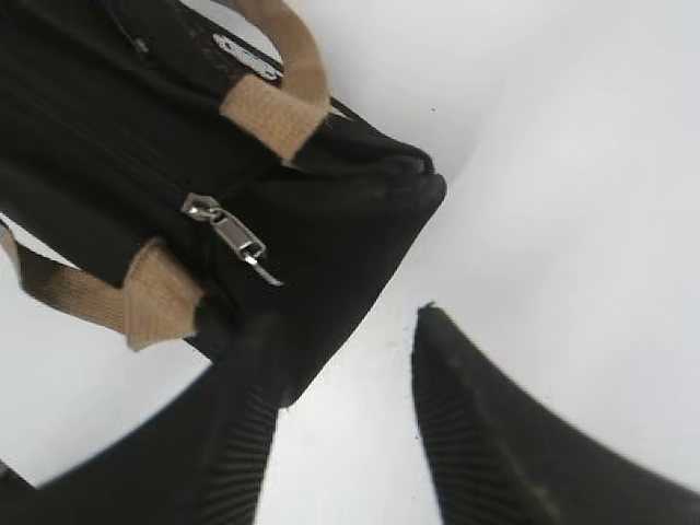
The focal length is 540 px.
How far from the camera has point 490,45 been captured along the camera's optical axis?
0.32 m

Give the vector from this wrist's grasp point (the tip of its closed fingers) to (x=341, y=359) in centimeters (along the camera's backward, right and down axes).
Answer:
(-22.0, -0.6, 4.9)

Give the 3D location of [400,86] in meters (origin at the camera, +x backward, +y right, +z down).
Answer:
(-0.322, 0.029, -0.093)

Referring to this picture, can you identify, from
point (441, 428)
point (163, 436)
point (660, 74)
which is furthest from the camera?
point (660, 74)

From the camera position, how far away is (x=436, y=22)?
316mm

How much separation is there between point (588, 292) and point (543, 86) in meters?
0.12

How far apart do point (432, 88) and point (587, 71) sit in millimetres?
89

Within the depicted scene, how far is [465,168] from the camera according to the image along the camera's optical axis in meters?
0.32

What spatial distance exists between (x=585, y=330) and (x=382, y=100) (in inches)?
7.30

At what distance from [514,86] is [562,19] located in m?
0.04

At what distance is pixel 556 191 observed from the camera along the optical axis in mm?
320

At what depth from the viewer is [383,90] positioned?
1.060 ft

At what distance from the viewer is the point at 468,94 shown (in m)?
0.32

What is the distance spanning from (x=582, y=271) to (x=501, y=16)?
0.515ft

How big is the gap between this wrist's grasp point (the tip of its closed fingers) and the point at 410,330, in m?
0.22

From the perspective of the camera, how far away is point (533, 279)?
325 millimetres

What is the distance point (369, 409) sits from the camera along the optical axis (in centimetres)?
34.2

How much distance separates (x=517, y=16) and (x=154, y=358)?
30.7 centimetres

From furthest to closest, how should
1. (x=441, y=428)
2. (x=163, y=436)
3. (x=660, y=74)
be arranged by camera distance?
(x=660, y=74) > (x=441, y=428) > (x=163, y=436)

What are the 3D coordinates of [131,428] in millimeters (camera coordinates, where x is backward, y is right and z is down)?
(-358, -146, 123)

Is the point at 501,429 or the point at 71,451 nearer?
the point at 501,429

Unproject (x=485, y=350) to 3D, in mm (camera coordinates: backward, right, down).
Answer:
(-332, 82, 67)

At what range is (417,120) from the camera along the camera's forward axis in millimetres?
324

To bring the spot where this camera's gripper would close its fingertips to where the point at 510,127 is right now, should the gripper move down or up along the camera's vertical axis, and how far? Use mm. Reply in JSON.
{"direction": "up", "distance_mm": 94}

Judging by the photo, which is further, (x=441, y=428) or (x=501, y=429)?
(x=441, y=428)

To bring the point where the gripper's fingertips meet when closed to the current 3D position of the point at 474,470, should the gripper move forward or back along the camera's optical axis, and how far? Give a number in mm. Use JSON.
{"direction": "back", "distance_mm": 46}

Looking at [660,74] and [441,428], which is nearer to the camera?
[441,428]
